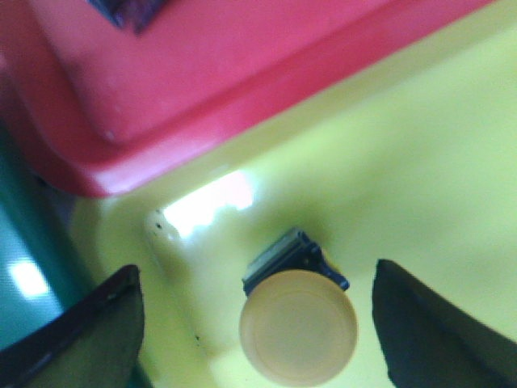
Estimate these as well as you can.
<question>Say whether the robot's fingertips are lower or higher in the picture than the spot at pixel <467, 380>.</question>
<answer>higher</answer>
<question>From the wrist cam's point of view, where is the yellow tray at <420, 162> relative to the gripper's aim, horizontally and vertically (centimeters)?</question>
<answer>7.7 to the right, then 1.2 up</answer>
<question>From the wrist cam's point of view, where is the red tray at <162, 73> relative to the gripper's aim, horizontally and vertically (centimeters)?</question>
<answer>5.1 to the left, then 5.3 up</answer>
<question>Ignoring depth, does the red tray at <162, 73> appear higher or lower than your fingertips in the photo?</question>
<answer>higher</answer>
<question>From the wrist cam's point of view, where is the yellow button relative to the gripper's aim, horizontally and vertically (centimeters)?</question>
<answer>1.1 to the right, then 1.8 down</answer>
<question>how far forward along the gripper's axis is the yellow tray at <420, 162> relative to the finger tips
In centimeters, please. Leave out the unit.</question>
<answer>9.2</answer>
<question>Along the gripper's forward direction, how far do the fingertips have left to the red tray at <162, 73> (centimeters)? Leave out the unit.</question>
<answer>10.9</answer>
